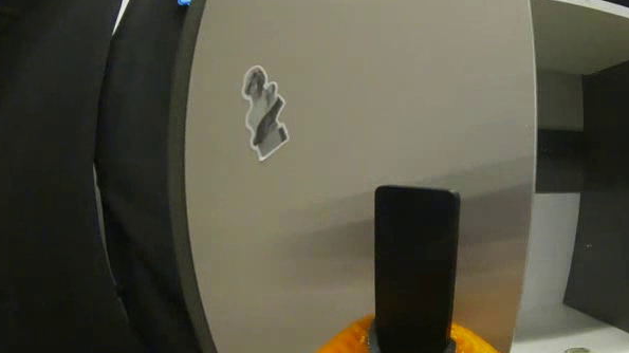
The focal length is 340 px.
### What is the Euclidean distance between point (205, 97) and point (171, 149)? [cm] Just the number.
5.0

### What is the Euclidean distance between point (528, 307) and point (595, 10)? [cm] Just the number.
51.6

### What is the Euclidean distance between point (547, 345) and point (421, 161)? [cm] Just the number.
35.9

### How far off is point (595, 10) from whoever took this picture? [cm] Just the number.
18.8

